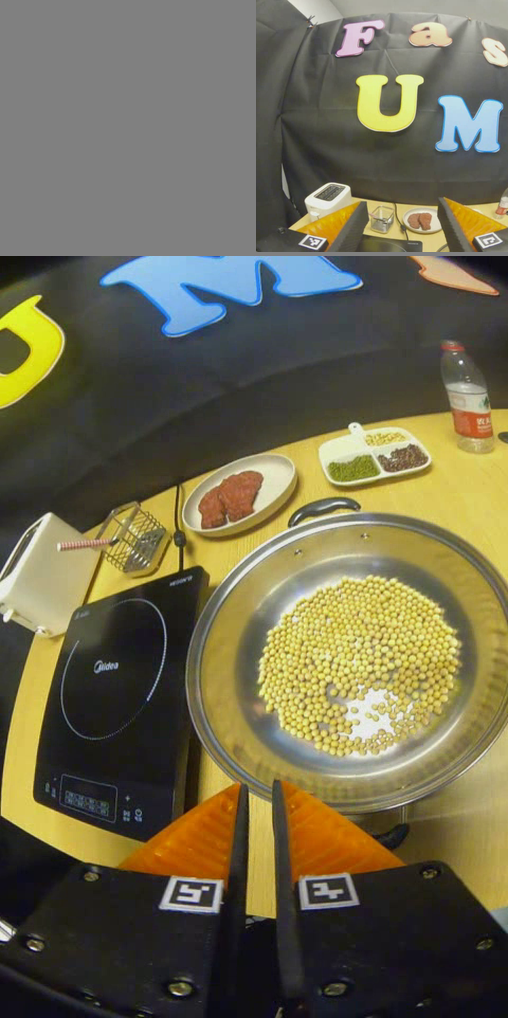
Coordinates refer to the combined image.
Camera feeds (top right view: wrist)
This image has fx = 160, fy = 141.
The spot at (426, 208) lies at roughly 62.6 cm from the camera.
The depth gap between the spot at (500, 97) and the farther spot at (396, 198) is 16.5 cm.
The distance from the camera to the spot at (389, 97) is 73.0 cm.
